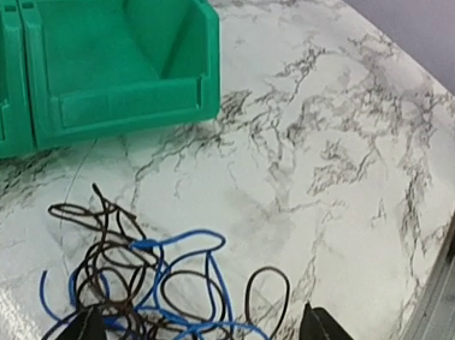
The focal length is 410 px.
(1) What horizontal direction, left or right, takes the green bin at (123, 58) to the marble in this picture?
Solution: right
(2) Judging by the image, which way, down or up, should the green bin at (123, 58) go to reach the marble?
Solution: down
